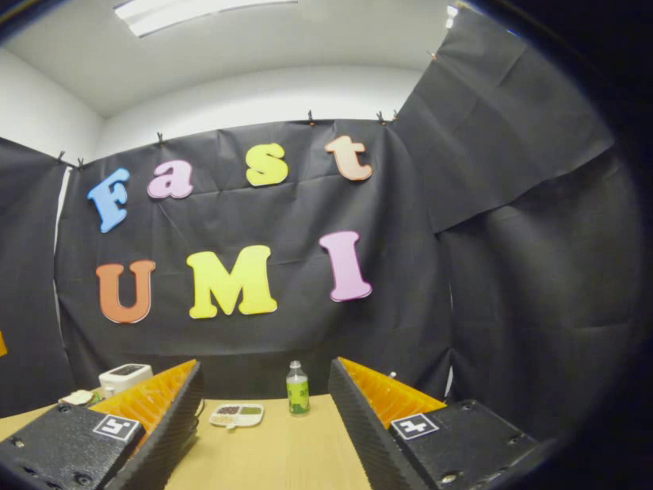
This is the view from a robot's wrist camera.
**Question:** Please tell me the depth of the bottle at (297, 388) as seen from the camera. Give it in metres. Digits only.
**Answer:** 0.610

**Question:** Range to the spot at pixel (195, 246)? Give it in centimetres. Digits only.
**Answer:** 95.5

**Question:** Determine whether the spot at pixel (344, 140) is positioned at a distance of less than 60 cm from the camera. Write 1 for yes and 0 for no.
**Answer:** 0

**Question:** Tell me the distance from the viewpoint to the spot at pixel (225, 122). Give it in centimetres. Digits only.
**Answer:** 128.4

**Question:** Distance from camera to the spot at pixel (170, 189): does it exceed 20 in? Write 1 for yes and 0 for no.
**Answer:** 1

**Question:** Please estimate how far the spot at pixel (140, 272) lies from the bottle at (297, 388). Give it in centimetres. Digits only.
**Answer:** 82.8

